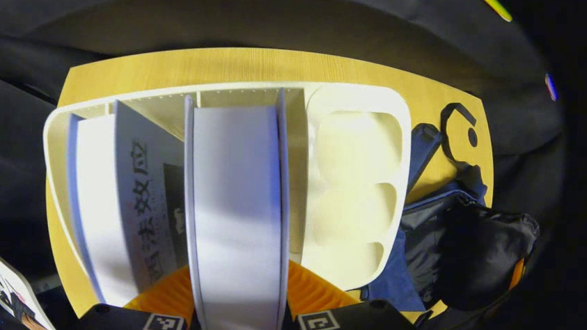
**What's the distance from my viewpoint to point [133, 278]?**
Around 8.2 centimetres

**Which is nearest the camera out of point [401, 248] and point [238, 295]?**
Point [238, 295]

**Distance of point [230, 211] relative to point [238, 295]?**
Around 4.6 centimetres

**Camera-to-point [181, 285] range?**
Around 9.1 centimetres

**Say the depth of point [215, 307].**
Around 7.9 centimetres

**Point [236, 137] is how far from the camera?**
Around 9.2 centimetres

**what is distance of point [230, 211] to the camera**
Around 8.7 centimetres

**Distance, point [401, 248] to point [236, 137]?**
Around 36.8 centimetres

